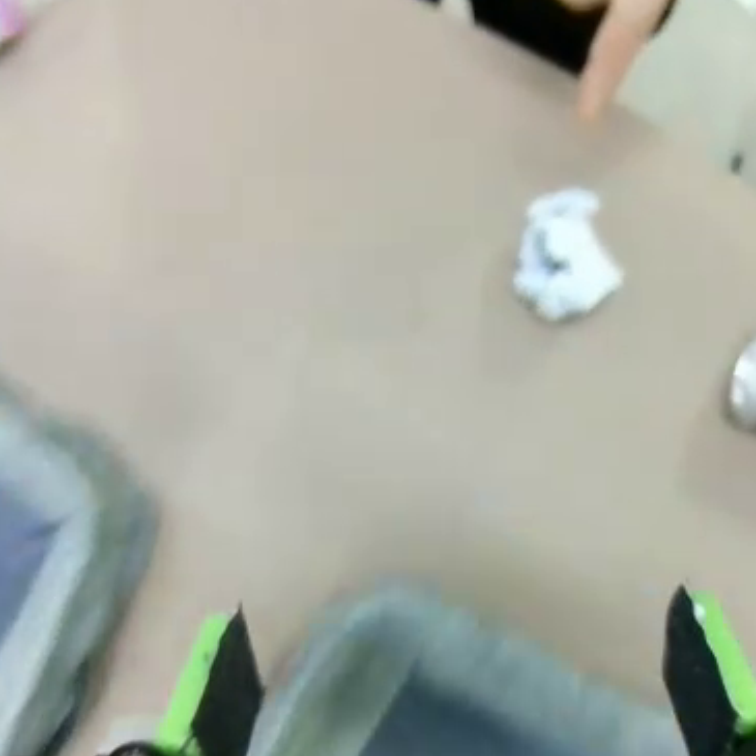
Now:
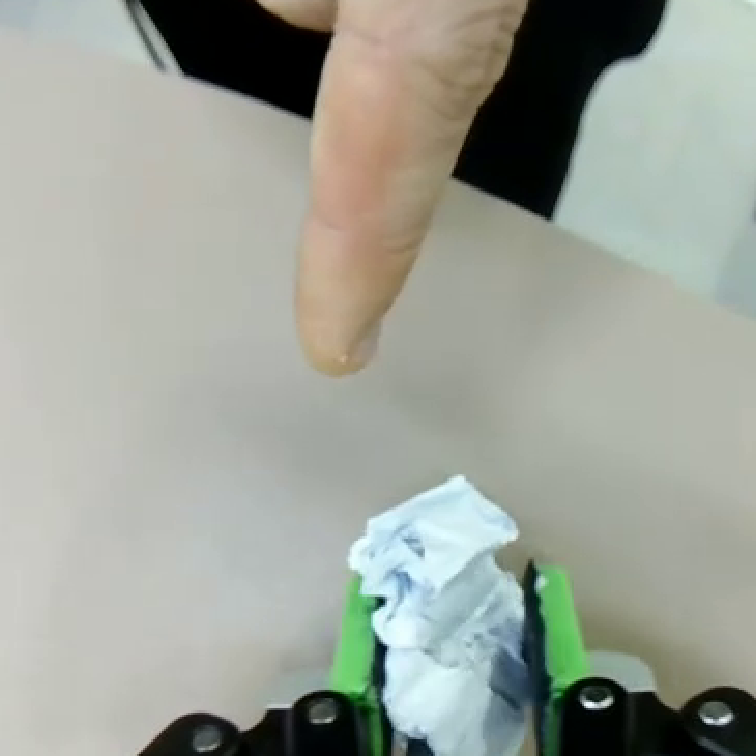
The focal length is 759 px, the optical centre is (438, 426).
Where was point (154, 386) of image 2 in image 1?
[430, 145]
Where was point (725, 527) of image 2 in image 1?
[693, 241]
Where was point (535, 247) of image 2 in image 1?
[609, 111]
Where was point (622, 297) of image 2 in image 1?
[648, 138]
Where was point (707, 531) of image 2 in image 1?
[685, 241]
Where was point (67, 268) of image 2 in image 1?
[379, 86]
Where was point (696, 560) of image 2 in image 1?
[680, 253]
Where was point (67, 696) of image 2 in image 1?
[373, 284]
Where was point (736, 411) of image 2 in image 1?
[699, 193]
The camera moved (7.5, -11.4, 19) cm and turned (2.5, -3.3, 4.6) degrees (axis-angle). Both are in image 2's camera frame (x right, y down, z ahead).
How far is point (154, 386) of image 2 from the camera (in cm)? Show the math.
In image 1: (430, 145)
Lens distortion: too large to triangulate
Estimated depth ≈ 17.5 cm
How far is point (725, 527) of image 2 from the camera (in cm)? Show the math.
In image 1: (693, 241)
Lens distortion: too large to triangulate
Estimated depth ≈ 17.3 cm
